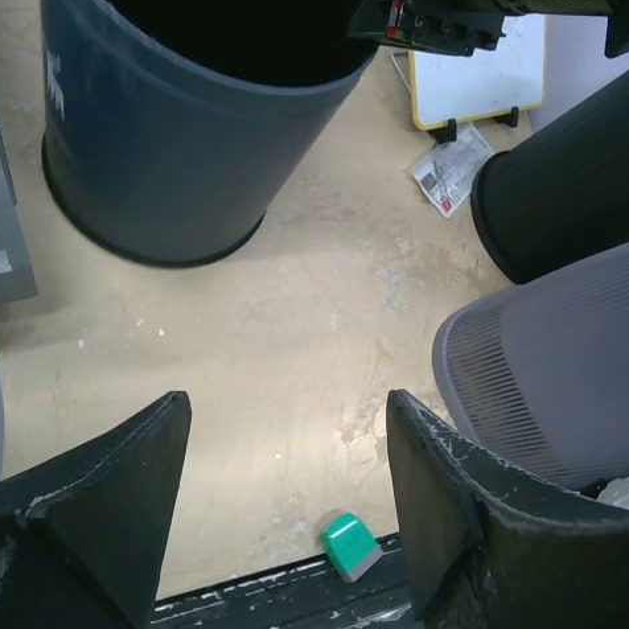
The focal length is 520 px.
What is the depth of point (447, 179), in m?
0.716
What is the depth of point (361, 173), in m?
0.661
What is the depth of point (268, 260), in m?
0.566
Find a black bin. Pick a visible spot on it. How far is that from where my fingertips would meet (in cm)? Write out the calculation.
Where the fingertips would meet: pixel (287, 403), depth ~ 14.8 cm
Black bin: pixel (186, 103), depth ~ 31.5 cm
Ahead = object depth - fingertip depth = 31.5 - 14.8 = 16.7 cm
Right of the fingertips ~ -7.1 cm
Down from the fingertips ~ -15.6 cm
Straight-line distance = sqrt(ahead**2 + right**2 + down**2) = sqrt(16.7**2 + (-7.1)**2 + (-15.6)**2) = 23.9 cm
